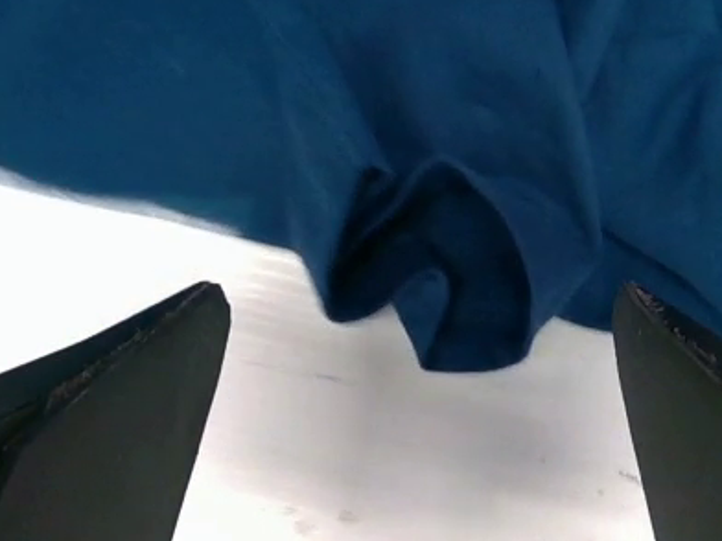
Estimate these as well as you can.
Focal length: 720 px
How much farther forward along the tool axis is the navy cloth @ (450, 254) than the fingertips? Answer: Looks like 51 mm.
